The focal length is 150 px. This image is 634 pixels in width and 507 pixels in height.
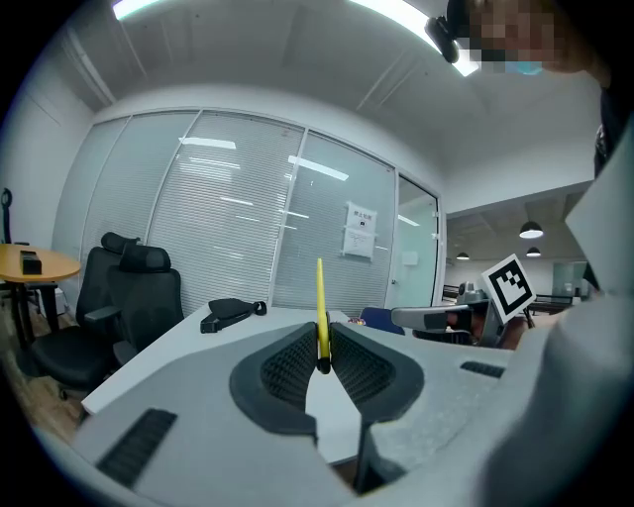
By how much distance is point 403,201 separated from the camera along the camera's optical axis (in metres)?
1.578

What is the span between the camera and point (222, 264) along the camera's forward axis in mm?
949

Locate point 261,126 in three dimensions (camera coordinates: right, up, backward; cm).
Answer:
(-53.0, 113.6, -107.0)

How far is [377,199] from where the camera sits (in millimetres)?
1400

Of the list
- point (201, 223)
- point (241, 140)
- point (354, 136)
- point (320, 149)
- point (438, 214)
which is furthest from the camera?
point (438, 214)

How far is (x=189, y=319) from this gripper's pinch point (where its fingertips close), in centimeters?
80.5

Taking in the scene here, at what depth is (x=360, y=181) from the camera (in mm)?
1346

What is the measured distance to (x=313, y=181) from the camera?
1.202 meters

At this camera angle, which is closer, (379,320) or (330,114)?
(379,320)

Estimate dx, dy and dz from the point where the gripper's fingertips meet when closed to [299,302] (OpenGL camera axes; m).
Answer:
(-0.162, -0.346, -1.007)

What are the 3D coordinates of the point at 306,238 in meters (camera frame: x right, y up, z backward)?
(-0.101, 0.102, -1.161)

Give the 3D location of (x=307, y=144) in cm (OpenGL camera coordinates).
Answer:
(-11.0, 99.0, -120.3)

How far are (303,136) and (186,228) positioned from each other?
1.252m

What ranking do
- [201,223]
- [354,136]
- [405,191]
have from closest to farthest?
[201,223] → [354,136] → [405,191]

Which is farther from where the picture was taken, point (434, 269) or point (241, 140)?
point (434, 269)

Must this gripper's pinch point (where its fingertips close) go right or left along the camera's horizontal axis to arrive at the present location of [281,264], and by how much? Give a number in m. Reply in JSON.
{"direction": "left", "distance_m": 0.290}

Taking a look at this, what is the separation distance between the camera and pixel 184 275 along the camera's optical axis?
0.852 m

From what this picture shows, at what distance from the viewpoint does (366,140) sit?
4.651 feet

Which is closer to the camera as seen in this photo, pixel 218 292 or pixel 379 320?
pixel 218 292

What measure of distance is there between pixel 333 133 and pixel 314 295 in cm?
157.9

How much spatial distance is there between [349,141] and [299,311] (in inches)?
65.05

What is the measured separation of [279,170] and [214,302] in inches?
41.64

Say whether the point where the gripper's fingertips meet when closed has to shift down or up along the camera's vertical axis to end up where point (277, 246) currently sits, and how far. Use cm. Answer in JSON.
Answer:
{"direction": "up", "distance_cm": 9.1}

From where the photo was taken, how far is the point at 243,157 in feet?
3.340

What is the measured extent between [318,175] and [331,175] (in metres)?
0.123

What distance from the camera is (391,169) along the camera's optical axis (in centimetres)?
150.2

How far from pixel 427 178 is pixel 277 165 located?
6.551 feet
